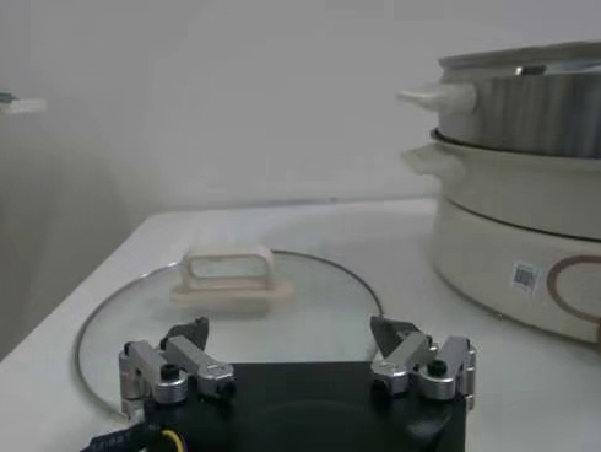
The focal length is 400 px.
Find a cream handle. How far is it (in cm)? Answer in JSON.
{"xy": [442, 97], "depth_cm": 34.1}
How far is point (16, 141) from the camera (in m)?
0.71
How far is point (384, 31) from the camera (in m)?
0.62
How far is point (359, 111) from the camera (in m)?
0.67
